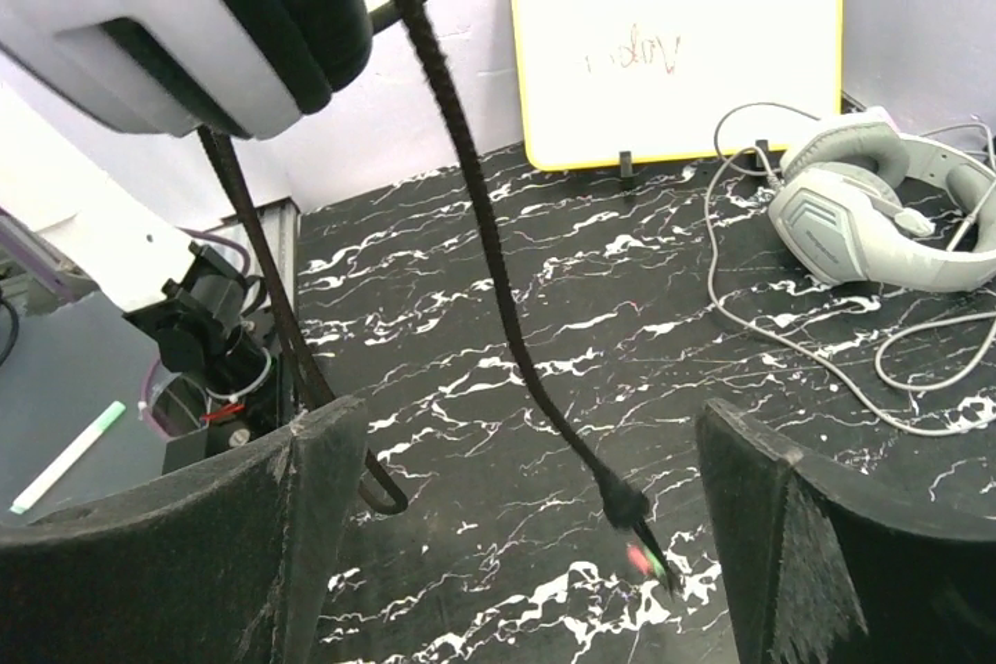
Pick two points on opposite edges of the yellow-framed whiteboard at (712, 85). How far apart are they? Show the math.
Physical size: about 35.2 cm
Edges: (519, 85), (840, 85)
Size in pixels = 840 - 519 = 321 px
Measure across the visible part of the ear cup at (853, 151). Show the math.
Physical size: about 10.2 cm
Edges: (801, 147), (908, 156)
Size in pixels = sqrt((908 - 801)^2 + (156 - 147)^2) = 107 px
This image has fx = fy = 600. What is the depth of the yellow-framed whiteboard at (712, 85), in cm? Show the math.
Depth = focal length * physical size / size in pixels = 600 * 35.2 / 321 = 65.8 cm
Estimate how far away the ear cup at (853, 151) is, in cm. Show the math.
Depth = focal length * physical size / size in pixels = 600 * 10.2 / 107 = 57.2 cm
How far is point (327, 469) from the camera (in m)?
0.123
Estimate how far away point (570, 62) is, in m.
0.675
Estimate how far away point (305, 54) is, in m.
0.104
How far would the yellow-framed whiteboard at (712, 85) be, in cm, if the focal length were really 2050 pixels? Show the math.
Depth = focal length * physical size / size in pixels = 2050 * 35.2 / 321 = 224.8 cm
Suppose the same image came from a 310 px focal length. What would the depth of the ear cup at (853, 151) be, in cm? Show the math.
Depth = focal length * physical size / size in pixels = 310 * 10.2 / 107 = 29.6 cm
